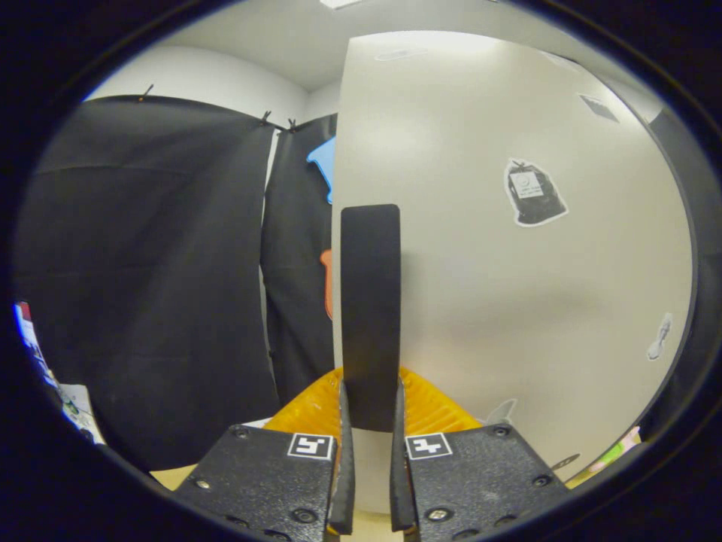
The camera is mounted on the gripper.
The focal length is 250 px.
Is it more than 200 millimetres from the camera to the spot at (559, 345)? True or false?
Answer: False
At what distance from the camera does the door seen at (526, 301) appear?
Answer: The range from the camera to the door seen at (526, 301) is 125 millimetres.
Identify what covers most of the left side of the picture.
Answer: It is a hanging black cloth or curtain.
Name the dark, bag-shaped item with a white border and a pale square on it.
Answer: It is a sticker of a black drawstring bag.
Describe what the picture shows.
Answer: A two-fingered gripper with orange and black parts is at a black vertical strip on a large pale panel with stickers, with black curtains hanging to the left.
